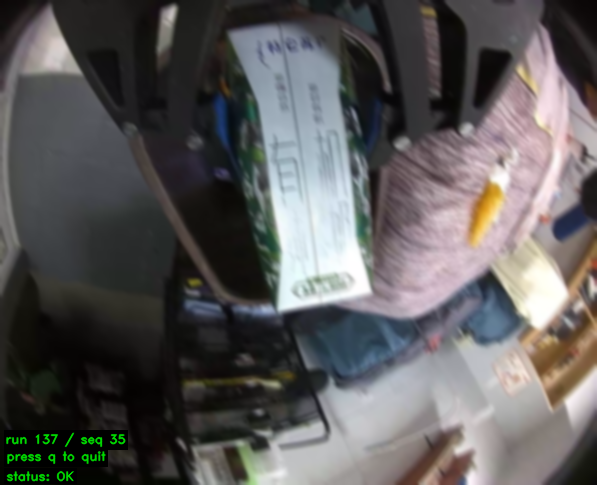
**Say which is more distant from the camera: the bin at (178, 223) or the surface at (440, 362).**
the surface at (440, 362)

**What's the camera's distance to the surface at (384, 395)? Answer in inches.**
about 46.9 inches

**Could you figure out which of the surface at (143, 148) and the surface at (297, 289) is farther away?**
the surface at (143, 148)

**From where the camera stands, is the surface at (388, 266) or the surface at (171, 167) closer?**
the surface at (171, 167)

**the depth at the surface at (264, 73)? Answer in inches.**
about 2.4 inches

